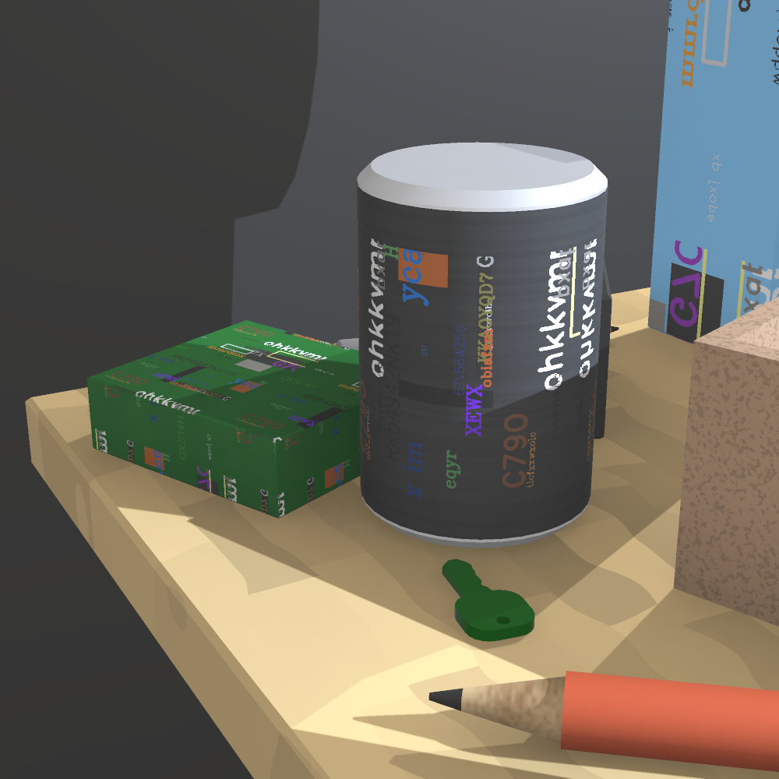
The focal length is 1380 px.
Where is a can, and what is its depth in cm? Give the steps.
Location: (479, 339)
Endpoints: (482, 142), (482, 547)
Apparent span = 547 - 142 = 405 px
True span ~ 12.5 cm
Distance = focal length * true span / apparent span = 1380 * 12.5 / 405 = 42.6 cm
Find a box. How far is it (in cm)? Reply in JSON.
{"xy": [237, 415], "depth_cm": 44.4}
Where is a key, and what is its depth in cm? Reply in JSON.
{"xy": [487, 606], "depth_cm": 37.9}
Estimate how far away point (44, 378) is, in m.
0.82
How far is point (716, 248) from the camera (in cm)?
56.4
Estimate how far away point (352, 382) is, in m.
0.47
